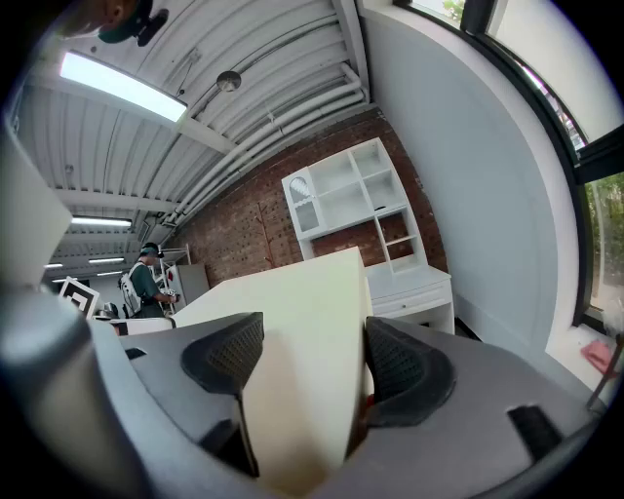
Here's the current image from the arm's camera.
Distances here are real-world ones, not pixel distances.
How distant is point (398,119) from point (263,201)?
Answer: Roughly 1.84 m in a straight line.
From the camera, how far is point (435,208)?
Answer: 1.14 m or so.
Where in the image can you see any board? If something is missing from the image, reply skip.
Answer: (302,341)
